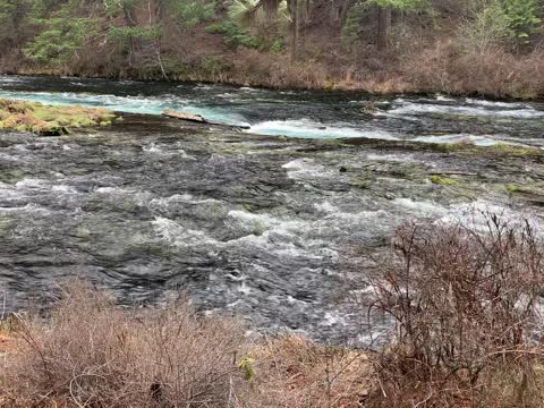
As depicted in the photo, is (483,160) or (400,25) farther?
(400,25)

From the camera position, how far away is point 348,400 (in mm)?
4343

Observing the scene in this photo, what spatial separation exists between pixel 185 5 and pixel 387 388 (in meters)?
34.4

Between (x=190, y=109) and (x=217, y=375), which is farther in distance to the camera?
(x=190, y=109)

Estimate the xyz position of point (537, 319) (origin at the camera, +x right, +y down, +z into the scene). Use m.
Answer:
(2.14, 0.93, 5.11)

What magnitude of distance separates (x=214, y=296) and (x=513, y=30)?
2929 centimetres

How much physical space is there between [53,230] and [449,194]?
7160 mm

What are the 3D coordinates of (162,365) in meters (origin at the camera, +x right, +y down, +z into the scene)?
(-0.68, 1.00, 3.92)

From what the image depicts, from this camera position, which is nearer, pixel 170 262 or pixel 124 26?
pixel 170 262

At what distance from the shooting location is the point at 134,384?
12.7 feet

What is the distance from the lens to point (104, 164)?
13988 millimetres

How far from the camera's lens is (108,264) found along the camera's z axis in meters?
8.51

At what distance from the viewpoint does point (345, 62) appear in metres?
32.3

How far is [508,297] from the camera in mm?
4552

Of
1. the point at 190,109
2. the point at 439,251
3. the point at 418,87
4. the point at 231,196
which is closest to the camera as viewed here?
the point at 439,251

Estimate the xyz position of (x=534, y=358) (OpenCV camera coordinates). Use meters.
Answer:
(1.81, 1.07, 4.37)

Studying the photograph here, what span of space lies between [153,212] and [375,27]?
92.6 ft

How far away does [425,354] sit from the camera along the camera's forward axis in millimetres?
4342

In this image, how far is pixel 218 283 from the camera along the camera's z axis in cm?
791

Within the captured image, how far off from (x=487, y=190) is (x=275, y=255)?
5.45 m

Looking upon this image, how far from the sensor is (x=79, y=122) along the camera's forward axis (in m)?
19.1

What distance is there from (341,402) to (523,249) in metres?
2.10

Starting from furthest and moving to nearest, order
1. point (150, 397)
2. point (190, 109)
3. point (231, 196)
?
point (190, 109) → point (231, 196) → point (150, 397)
